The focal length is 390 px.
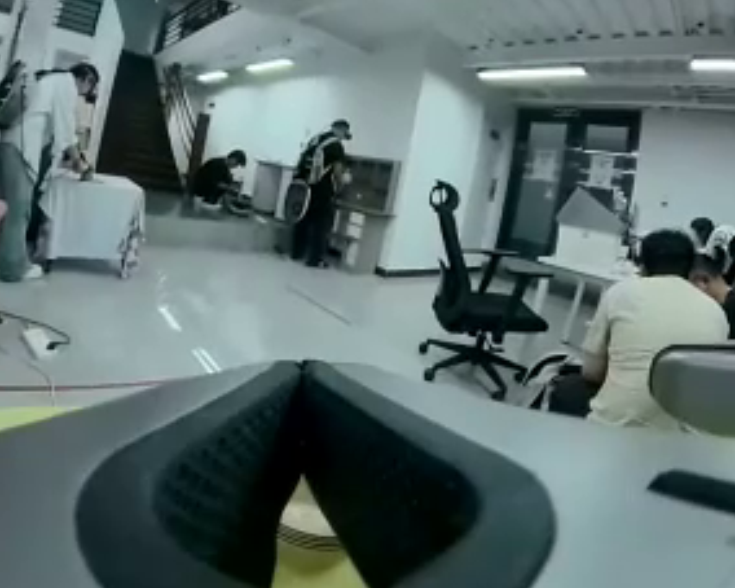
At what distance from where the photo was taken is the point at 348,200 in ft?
15.389

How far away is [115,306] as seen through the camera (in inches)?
83.34

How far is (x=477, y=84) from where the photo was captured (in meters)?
4.726

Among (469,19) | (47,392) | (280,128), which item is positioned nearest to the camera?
(47,392)

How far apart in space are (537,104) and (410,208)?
2.784m

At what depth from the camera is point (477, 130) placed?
4.978m

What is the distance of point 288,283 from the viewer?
3.573 meters

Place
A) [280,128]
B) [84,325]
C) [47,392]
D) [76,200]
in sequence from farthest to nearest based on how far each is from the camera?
[280,128] > [76,200] > [84,325] > [47,392]

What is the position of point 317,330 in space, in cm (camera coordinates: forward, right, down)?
(272.3, -33.5, 25.1)

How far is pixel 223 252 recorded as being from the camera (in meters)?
3.998

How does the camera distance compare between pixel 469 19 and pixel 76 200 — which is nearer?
pixel 76 200

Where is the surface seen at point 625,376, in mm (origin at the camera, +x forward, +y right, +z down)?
(1157, 767, 281)

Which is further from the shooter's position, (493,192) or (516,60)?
(493,192)

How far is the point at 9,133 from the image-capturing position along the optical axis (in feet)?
5.027

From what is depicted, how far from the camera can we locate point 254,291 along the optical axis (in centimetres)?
311.0

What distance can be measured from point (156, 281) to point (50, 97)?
1.512 metres

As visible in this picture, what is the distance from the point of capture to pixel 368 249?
4.476m

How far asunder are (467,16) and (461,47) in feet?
2.894

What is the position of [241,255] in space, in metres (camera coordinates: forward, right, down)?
(4.063, -1.327, -0.377)

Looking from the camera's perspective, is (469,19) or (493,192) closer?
(469,19)

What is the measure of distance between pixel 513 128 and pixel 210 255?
15.289 feet

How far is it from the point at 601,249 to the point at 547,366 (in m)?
0.882

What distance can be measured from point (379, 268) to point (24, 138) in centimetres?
367.7
